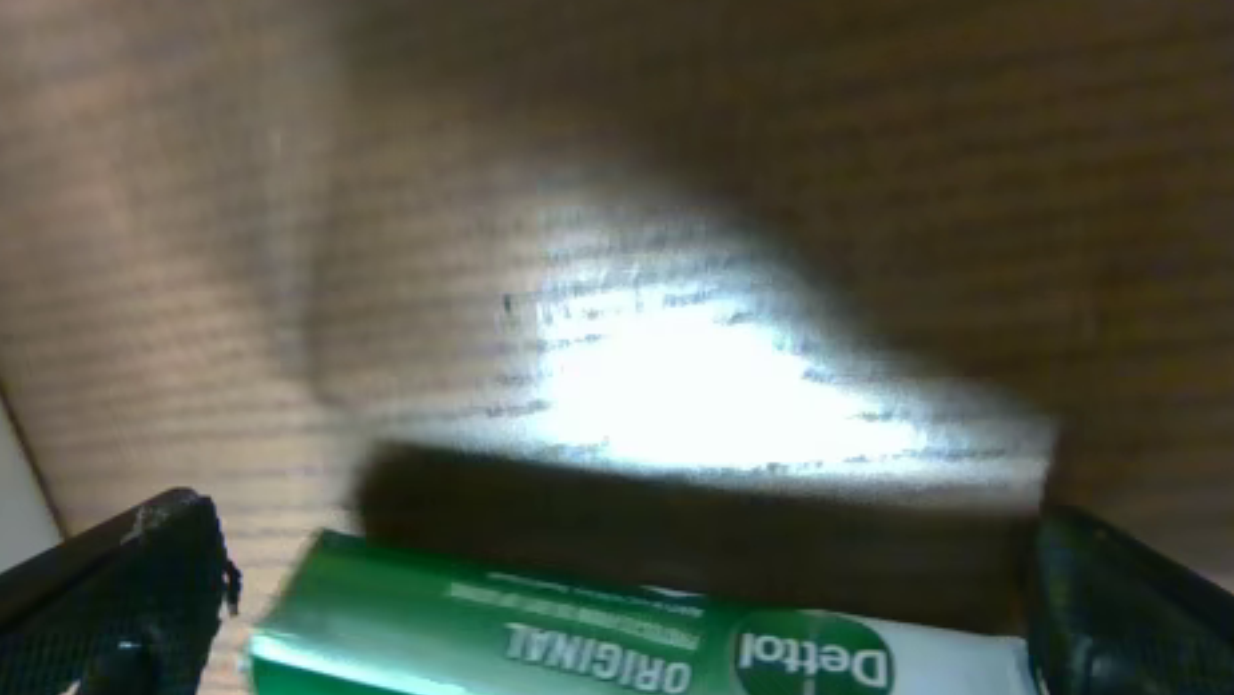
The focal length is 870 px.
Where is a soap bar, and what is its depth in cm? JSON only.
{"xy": [418, 645], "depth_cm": 9.7}
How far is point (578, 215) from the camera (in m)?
0.096
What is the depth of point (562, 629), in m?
0.097
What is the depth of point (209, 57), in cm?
10.0
